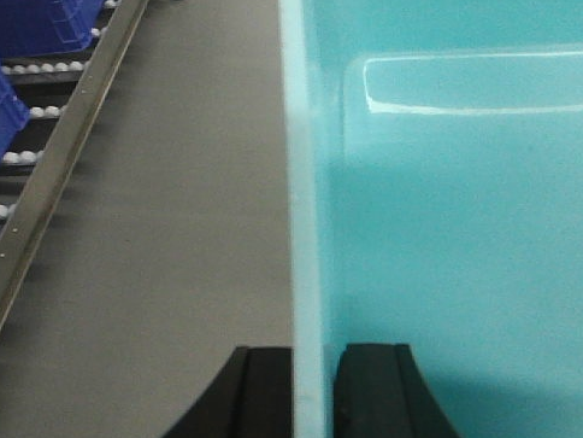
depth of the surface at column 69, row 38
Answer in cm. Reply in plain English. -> 159 cm from the camera.
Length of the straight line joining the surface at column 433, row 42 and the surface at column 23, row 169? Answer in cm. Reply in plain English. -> They're about 130 cm apart.
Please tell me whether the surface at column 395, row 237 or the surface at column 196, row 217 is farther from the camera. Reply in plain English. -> I'd go with the surface at column 196, row 217.
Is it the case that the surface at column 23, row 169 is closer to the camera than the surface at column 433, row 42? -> Nope.
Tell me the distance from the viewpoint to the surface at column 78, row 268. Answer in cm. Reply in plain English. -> That's 143 cm.
